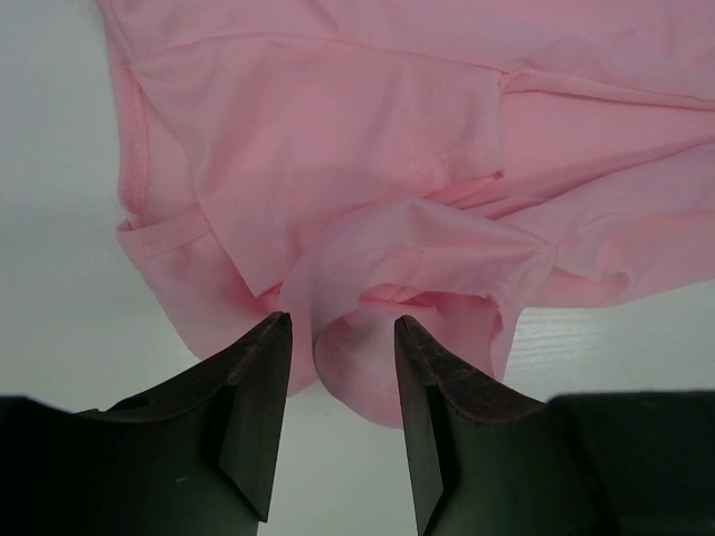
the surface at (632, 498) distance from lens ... 1.2 inches
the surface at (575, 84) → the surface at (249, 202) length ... 6.7 inches
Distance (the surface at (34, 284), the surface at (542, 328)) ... 10.6 inches
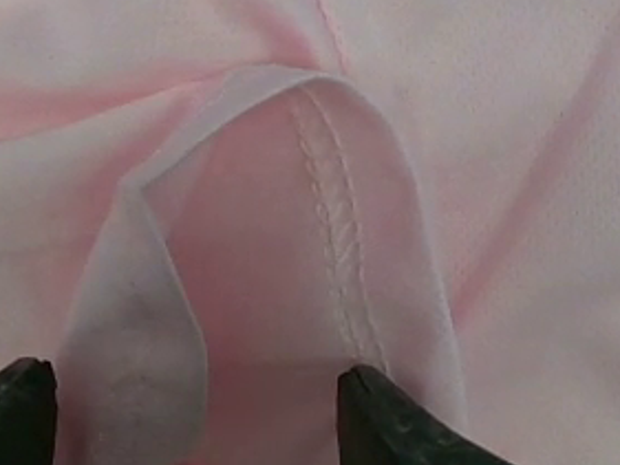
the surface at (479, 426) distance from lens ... 6.0 inches
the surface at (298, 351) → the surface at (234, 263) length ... 0.7 inches
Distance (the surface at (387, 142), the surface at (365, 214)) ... 0.5 inches
